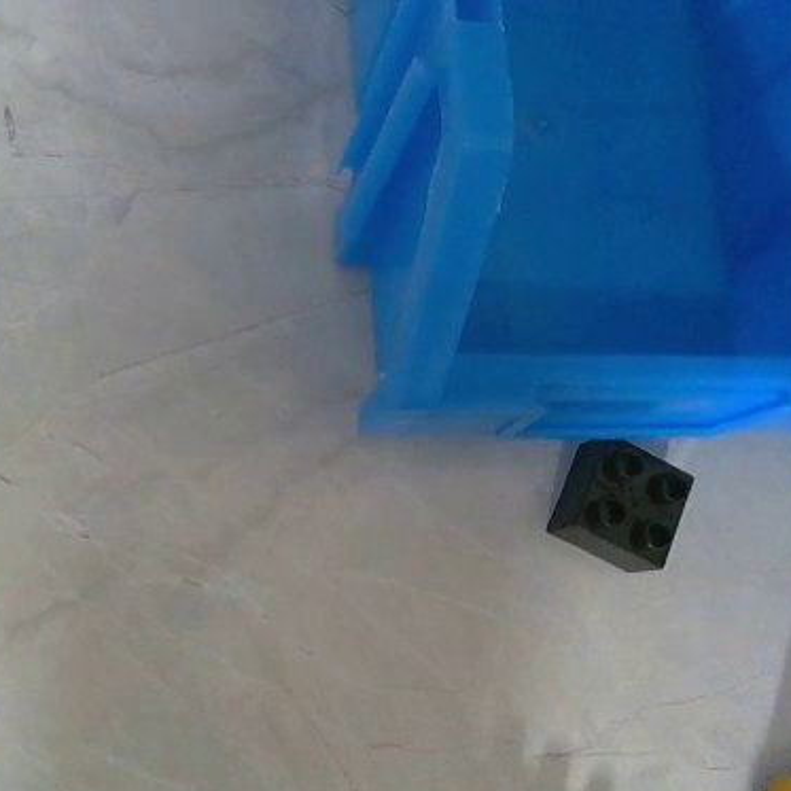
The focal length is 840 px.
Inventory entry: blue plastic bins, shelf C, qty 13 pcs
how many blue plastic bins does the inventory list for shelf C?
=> The inventory lists 13 pcs on shelf C.
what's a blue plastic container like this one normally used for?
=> It's used for storing and sorting small parts or other loose items.
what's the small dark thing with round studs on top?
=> a toy building brick
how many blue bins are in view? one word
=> One
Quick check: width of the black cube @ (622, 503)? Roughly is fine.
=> 36 millimetres
